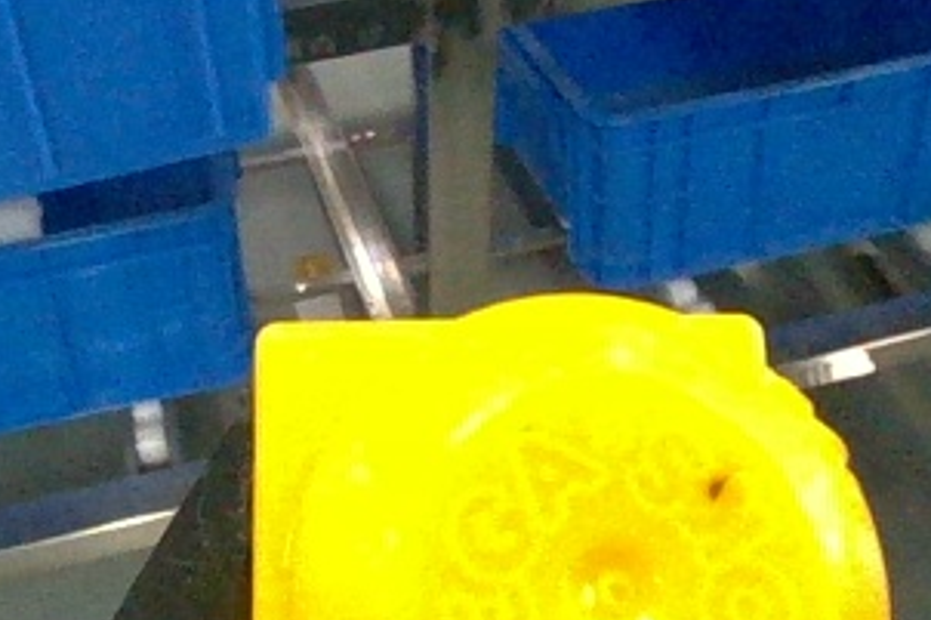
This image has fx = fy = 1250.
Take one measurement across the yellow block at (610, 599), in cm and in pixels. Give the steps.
Real size ≈ 3.5 cm
Edges: (254, 599), (889, 599)
Size in the image = 889 - 254 = 635 px
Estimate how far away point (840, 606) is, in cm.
6.2
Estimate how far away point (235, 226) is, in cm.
91.9
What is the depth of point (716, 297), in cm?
127.1
